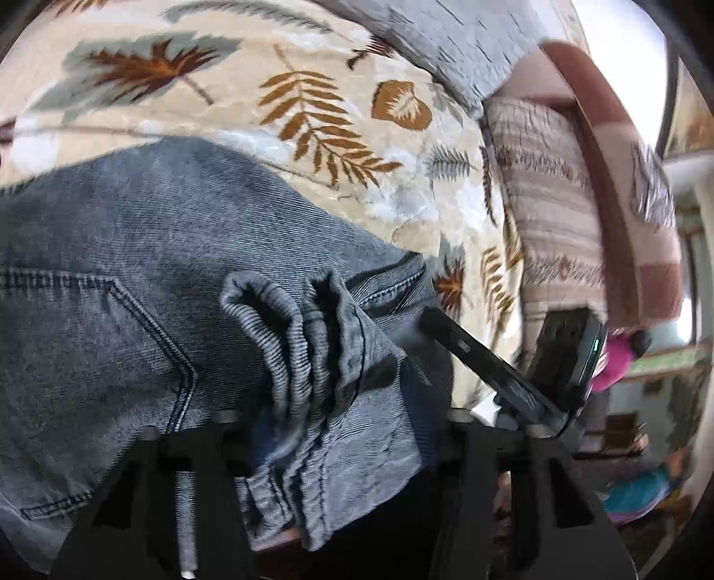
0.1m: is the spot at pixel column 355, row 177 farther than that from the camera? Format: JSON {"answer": true}
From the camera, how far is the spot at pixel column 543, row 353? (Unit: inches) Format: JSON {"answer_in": 7.7}
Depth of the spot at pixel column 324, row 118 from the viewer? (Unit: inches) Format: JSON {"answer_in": 8.6}
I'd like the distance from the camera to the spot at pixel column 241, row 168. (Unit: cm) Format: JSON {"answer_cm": 12.8}
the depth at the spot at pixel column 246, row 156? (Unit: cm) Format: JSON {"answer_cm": 13.0}
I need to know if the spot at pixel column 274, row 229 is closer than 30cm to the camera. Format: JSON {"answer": true}
